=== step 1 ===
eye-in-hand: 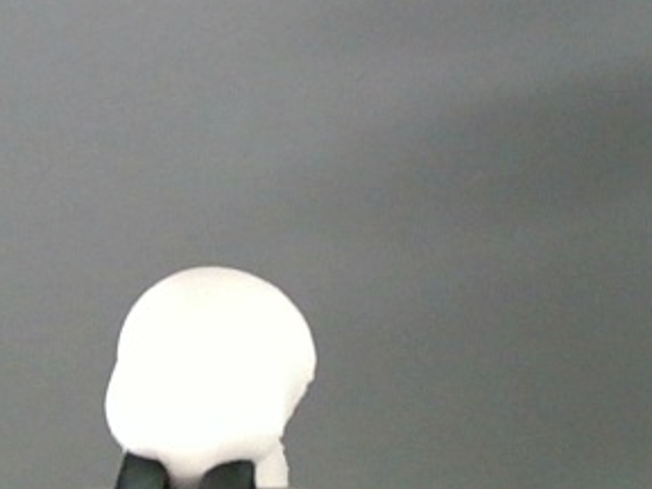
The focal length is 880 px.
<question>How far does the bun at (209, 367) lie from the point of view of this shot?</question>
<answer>~149 millimeters.</answer>
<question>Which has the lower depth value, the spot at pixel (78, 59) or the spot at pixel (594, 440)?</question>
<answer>The spot at pixel (78, 59).</answer>
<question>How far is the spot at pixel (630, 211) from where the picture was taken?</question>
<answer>~496 millimeters.</answer>
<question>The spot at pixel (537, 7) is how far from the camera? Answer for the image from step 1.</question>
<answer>~444 millimeters.</answer>
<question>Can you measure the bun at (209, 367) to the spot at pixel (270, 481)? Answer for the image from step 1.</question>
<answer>~21 millimeters.</answer>
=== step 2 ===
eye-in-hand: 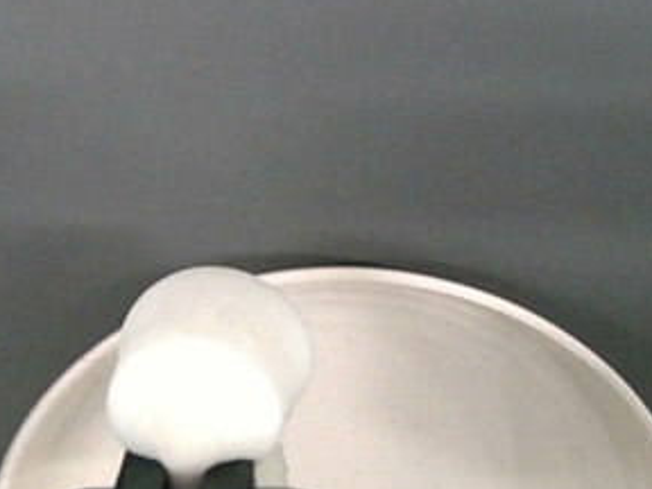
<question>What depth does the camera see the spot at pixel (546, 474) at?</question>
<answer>~273 millimeters.</answer>
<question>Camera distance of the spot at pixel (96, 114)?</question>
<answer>~232 millimeters.</answer>
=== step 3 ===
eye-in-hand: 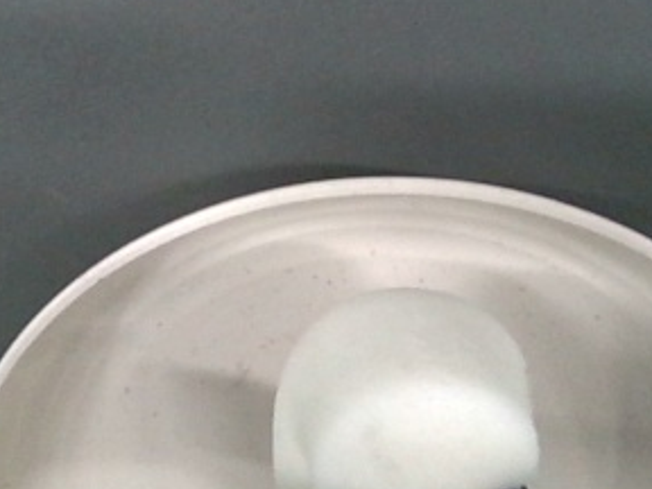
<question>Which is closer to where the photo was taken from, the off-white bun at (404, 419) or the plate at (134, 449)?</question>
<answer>The off-white bun.</answer>
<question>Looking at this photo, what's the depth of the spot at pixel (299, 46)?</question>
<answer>~184 millimeters.</answer>
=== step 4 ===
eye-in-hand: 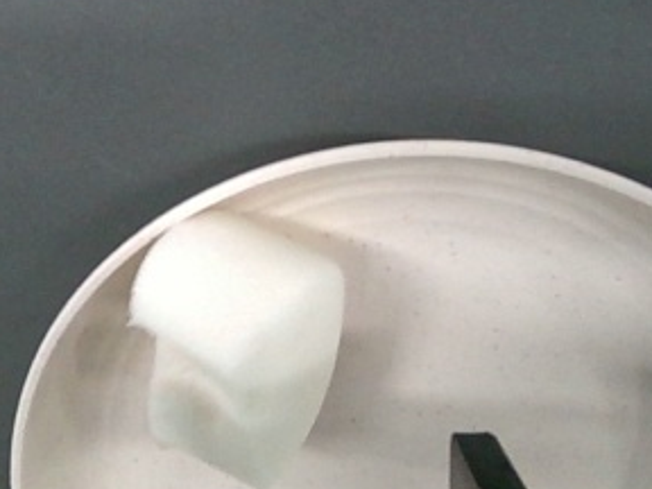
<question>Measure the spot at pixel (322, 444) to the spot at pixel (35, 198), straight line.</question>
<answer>~100 millimeters.</answer>
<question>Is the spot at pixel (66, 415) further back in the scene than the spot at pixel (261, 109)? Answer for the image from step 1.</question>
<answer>Yes.</answer>
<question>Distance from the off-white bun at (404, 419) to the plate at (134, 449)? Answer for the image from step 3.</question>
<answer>~109 millimeters.</answer>
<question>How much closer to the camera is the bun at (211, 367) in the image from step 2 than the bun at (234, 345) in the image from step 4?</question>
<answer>50 millimeters.</answer>
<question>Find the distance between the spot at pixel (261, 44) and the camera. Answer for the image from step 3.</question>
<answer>~183 millimeters.</answer>
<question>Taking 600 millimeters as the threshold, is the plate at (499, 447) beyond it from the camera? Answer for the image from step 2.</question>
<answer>No.</answer>
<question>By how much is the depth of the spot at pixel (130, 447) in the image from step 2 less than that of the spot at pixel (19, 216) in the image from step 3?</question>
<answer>58 millimeters.</answer>
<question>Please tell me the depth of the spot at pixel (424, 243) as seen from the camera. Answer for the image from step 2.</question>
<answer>~250 millimeters.</answer>
